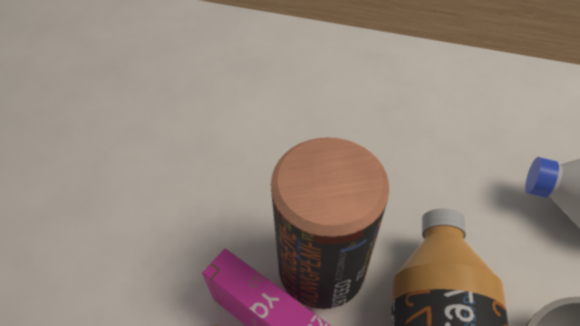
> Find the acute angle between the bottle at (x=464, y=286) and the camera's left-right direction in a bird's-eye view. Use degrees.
81°
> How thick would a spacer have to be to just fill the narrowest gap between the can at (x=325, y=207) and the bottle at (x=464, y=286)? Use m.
0.018 m
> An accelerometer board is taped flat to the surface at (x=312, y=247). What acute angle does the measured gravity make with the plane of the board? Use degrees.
0°
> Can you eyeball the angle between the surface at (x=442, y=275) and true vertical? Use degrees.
72°
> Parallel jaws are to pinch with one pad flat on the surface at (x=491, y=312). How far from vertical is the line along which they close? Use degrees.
29°
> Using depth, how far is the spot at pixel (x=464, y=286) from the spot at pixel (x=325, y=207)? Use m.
0.101 m
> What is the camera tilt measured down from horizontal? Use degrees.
54°
